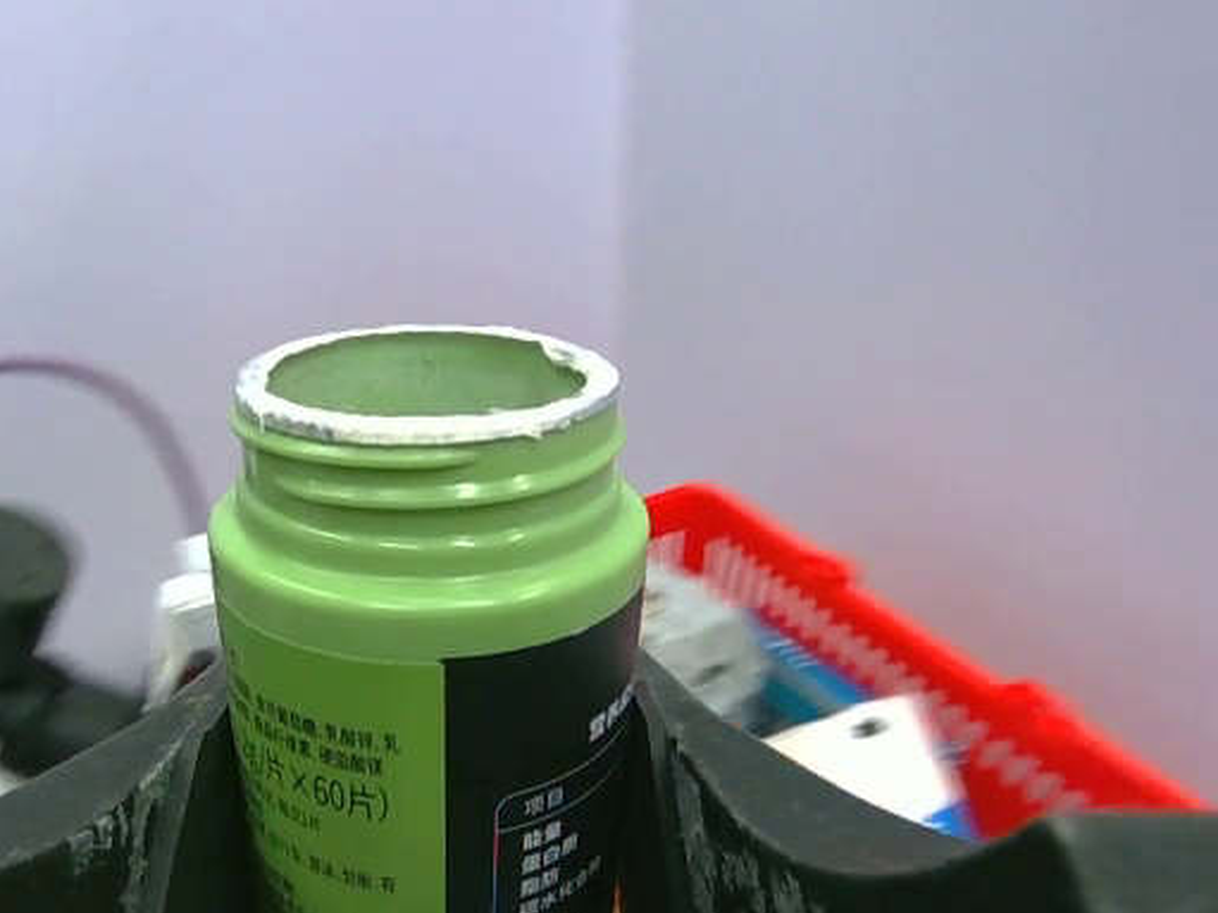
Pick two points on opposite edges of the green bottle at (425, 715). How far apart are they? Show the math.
Physical size: about 4.3 cm
Endpoints: (234, 715), (628, 715)
Apparent size = 628 - 234 = 394 px
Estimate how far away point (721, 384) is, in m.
0.805
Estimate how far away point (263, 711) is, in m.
0.096
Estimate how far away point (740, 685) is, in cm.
67.1
